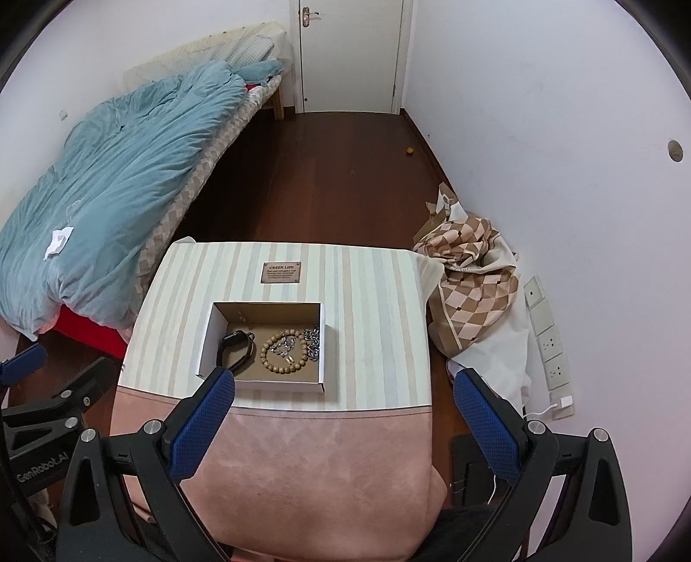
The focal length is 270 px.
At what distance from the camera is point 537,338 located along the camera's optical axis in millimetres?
662

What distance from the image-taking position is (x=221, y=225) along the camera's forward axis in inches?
47.02

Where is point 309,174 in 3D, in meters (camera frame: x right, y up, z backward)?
(-0.194, 0.682, -1.415)

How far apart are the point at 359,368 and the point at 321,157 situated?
1499 mm

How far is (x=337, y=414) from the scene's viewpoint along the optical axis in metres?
0.37

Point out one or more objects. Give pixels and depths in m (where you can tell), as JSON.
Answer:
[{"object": "silver chain", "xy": [314, 342]}, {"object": "striped padded stool", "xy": [371, 311], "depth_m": 0.461}, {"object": "white door", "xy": [350, 52]}, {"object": "small open cardboard box", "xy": [207, 342], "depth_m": 0.354}, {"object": "blue duvet", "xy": [107, 173]}, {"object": "black wristband", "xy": [235, 346], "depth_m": 0.417}]

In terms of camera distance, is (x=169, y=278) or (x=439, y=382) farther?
(x=439, y=382)

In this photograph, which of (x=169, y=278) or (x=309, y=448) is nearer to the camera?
(x=309, y=448)

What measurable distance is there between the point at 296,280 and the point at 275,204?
0.93 m

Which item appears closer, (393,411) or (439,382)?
(393,411)

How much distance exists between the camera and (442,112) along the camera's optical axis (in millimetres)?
1218

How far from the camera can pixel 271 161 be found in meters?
1.50

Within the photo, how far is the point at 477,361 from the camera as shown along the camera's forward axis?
693 millimetres

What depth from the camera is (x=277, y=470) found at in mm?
319

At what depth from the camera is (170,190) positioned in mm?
578

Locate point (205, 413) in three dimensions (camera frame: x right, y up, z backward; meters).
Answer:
(-0.050, -0.043, -0.080)

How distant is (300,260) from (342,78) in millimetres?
2100

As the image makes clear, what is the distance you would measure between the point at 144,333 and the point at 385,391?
0.47 meters
